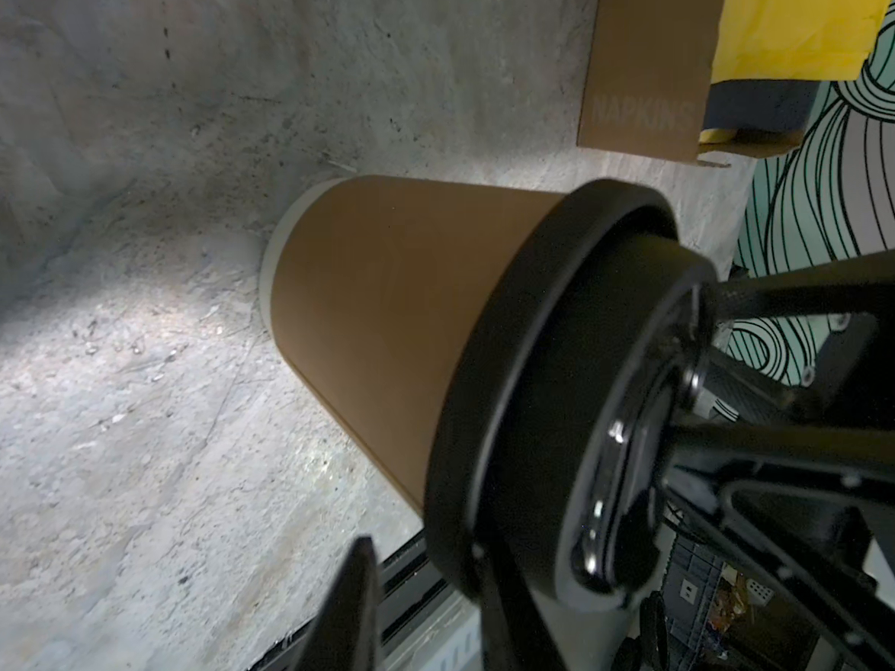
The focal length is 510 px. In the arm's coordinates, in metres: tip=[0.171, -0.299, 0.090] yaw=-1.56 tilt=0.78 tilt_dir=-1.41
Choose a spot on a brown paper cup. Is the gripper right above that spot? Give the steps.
Brown paper cup: at (391, 253)
Going straight down, the gripper lands at: (212, 378)
Gap right in the image ≈ 0.020 m
Gap up in the image ≈ 0.044 m
Image right, in the arm's axes = (cos(yaw), sin(yaw)) = (cos(-1.56), sin(-1.56)) = (0.011, -1.000)
Image up, in the arm's axes = (-sin(yaw), cos(yaw)) = (1.000, 0.011)
Move = gap right · image right + gap up · image up = 0.020 · (0.011, -1.000) + 0.044 · (1.000, 0.011) = (0.044, -0.020) m
Target = tip + move = (0.171, -0.299) + (0.044, -0.020) = (0.215, -0.319) m
Distance to move = √(0.044² + (-0.020)²) = 0.048 m
Lined up (within 0.02 m)? 0.048 ≥ 0.02, so no
